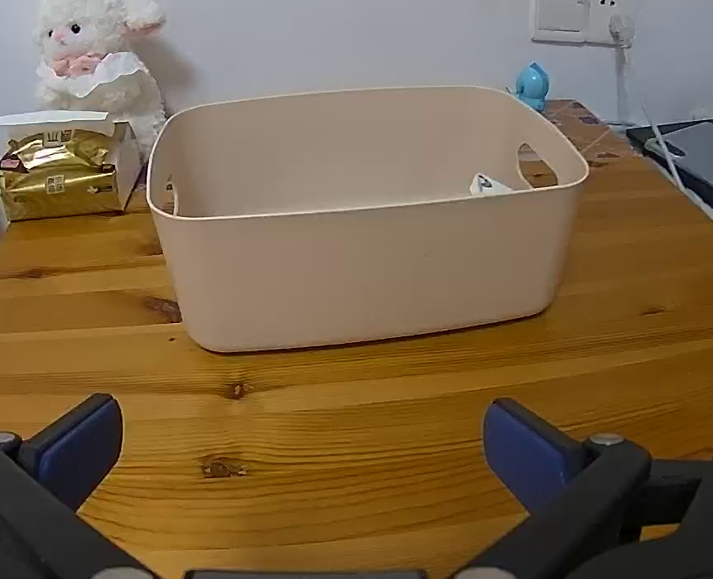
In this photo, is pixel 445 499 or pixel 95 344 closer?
pixel 445 499

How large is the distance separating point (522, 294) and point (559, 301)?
65 mm

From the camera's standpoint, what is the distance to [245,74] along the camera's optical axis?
76.5 cm

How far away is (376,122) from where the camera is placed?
20.97 inches

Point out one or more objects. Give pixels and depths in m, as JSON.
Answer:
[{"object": "white plush lamb", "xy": [98, 55], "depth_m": 0.609}, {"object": "wooden table", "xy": [387, 403], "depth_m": 0.394}, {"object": "beige storage bin", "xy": [363, 246], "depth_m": 0.364}, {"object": "gold foil packet", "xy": [60, 186], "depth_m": 0.561}]

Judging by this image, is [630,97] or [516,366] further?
[630,97]

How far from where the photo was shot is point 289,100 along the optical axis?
1.669 ft

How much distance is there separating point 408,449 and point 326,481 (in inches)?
2.10

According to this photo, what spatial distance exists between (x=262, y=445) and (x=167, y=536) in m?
0.083

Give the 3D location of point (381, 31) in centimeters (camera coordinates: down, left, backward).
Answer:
(-33.6, -3.6, -76.0)

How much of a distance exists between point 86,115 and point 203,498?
402 millimetres

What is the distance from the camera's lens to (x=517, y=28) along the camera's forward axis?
0.785 metres

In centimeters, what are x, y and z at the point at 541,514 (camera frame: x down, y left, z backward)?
(3.0, -2.5, -7.7)

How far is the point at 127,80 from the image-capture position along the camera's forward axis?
0.620m

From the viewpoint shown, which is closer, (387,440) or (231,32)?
(387,440)

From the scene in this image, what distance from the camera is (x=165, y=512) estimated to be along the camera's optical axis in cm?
32.3

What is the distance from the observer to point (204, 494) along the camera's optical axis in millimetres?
335

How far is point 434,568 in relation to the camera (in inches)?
11.71
